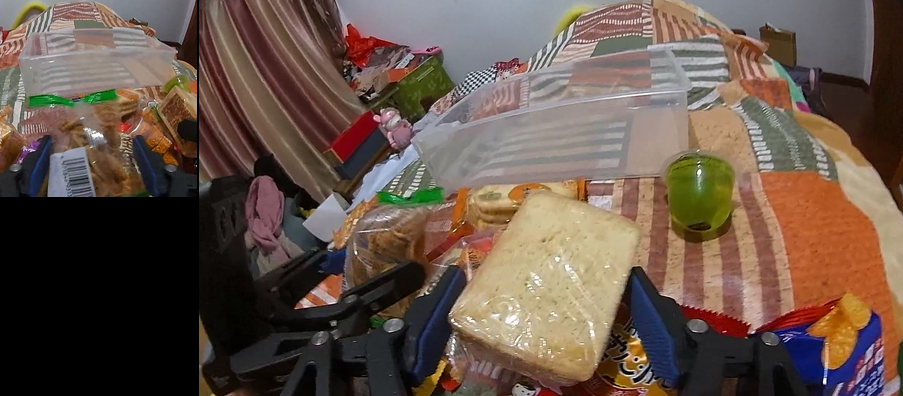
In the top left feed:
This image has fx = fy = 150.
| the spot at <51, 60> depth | 7.1 inches |
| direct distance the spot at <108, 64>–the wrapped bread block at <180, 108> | 4.7 inches |
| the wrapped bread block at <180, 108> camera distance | 5.4 inches |
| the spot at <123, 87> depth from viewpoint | 9.8 inches |
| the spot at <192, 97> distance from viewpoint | 5.5 inches |
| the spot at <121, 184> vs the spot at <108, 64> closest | the spot at <121, 184> |
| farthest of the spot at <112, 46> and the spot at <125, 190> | the spot at <112, 46> |
